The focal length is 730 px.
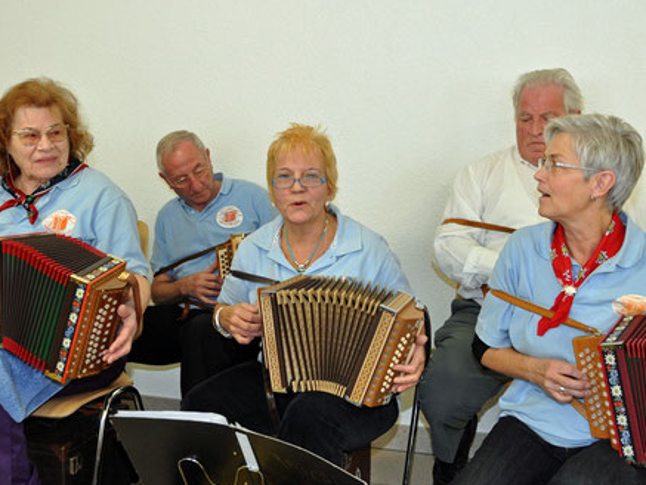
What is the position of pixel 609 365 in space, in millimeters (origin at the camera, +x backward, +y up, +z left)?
(-1725, -295, -684)

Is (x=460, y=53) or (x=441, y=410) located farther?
(x=460, y=53)

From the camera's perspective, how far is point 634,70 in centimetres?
301

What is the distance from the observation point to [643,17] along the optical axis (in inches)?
117

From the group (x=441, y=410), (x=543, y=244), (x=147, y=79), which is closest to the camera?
(x=543, y=244)

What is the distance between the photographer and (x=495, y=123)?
128 inches

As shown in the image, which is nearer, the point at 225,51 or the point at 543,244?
the point at 543,244

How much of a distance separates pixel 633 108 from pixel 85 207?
2247mm

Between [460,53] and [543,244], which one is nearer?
[543,244]

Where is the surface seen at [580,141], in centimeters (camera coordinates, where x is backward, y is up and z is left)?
(-200, 28, -71)

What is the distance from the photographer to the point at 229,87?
12.0ft

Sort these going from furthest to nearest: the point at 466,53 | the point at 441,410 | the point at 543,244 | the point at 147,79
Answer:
the point at 147,79, the point at 466,53, the point at 441,410, the point at 543,244

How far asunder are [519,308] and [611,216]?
37 cm

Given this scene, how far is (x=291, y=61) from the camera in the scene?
139 inches

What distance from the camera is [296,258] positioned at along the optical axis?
100 inches

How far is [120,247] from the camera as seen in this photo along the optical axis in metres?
2.70

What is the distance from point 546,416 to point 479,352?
0.28 metres

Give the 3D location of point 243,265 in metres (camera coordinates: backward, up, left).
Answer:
(-2.62, -0.08, 0.28)

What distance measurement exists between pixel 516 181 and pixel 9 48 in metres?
2.88

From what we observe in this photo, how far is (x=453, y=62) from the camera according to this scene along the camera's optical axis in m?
3.26

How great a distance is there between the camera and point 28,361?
2.36 m

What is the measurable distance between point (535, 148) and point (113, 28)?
230cm

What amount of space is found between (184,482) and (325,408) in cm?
46
